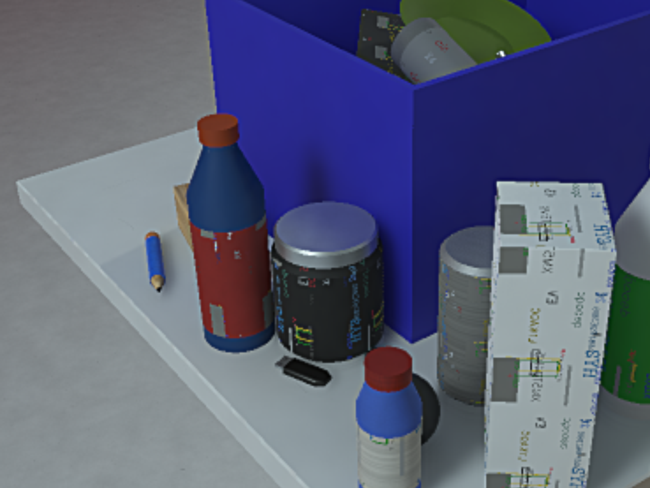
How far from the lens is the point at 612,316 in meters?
0.74

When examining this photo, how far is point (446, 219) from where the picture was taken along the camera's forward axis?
81.5 cm

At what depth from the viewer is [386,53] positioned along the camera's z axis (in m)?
0.96

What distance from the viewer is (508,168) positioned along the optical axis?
0.83 m

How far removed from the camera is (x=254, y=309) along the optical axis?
2.747ft

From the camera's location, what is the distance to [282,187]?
3.130 ft

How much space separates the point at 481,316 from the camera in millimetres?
736

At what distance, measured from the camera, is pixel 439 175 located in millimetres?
790

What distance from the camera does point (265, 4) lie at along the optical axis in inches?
39.01
